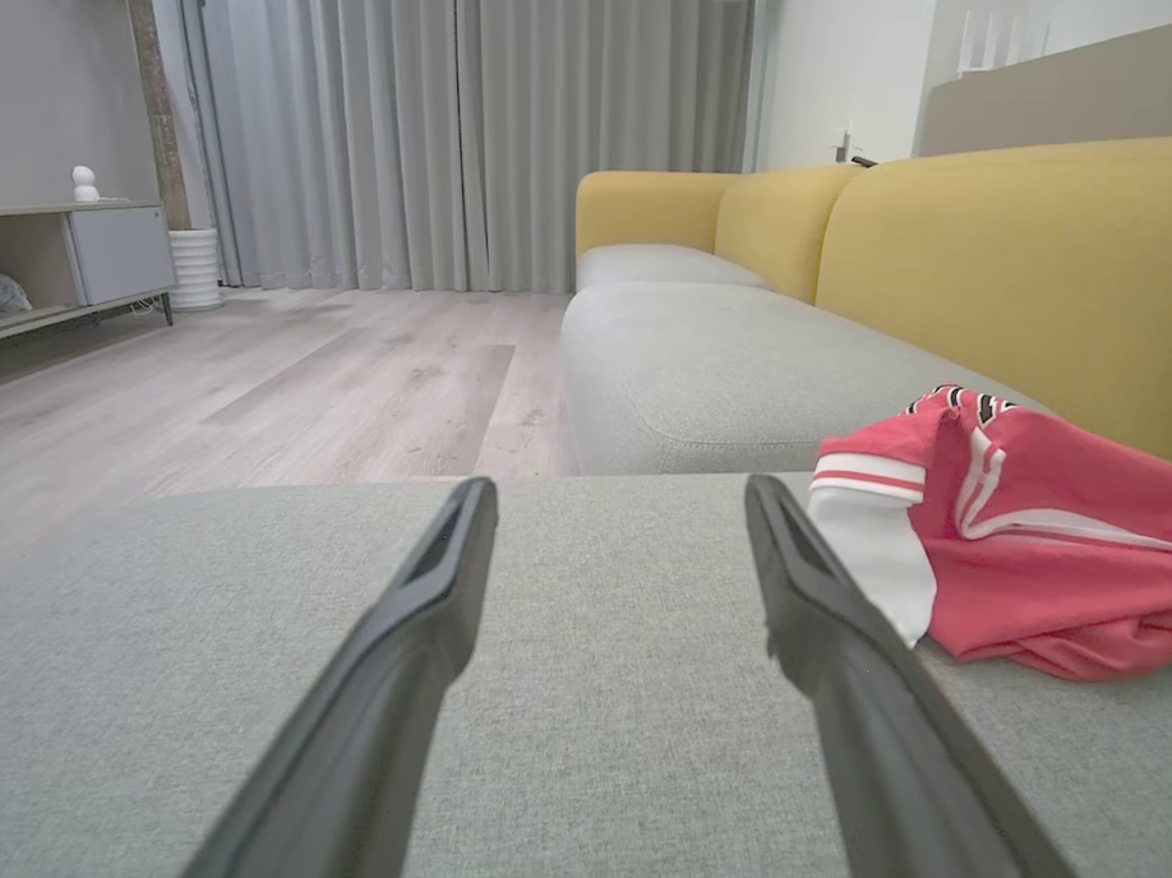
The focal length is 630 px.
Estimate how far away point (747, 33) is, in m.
3.30
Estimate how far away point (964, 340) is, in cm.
104.2
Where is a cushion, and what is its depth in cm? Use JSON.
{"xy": [715, 372], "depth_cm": 80.7}
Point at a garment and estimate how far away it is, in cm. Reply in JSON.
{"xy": [1102, 576], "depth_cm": 26.8}
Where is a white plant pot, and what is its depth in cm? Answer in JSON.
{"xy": [193, 244], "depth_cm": 273.3}
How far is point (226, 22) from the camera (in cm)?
308.5
